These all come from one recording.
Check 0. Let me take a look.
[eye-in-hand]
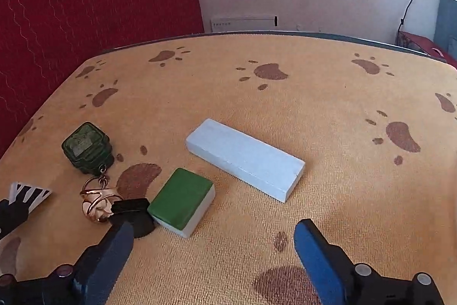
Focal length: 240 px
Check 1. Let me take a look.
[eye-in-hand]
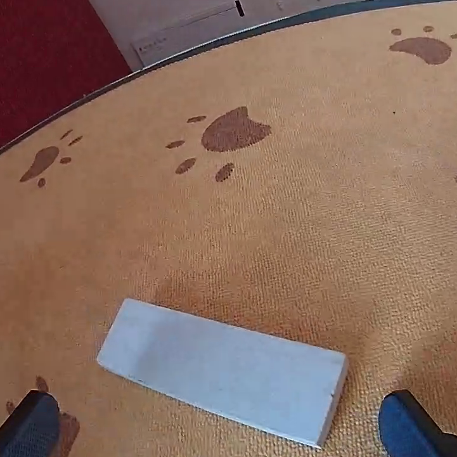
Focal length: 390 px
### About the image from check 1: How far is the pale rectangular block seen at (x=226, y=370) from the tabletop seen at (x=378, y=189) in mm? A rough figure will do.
About 101 mm.

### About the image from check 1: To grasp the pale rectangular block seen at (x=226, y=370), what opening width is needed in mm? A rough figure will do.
Around 30 mm across.

